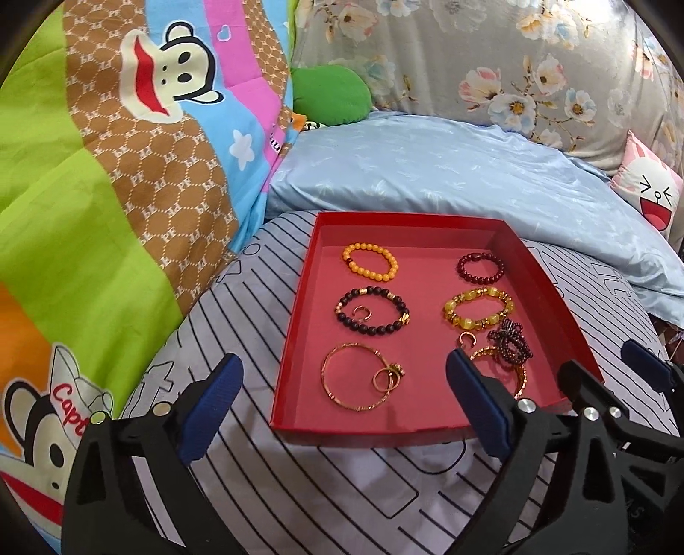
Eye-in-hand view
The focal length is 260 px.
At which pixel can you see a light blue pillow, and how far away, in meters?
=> [427, 170], 0.446 m
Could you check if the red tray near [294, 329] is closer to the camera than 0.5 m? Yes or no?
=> Yes.
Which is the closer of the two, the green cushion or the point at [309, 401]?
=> That would be the point at [309, 401].
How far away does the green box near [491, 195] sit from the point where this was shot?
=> This image doesn't seem to have a green box in it.
